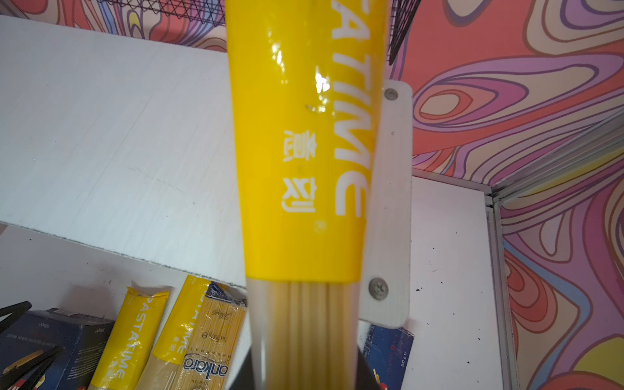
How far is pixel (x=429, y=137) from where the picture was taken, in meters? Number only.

0.501

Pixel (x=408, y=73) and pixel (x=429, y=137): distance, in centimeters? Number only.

16.8

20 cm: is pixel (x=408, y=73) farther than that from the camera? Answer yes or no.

Yes

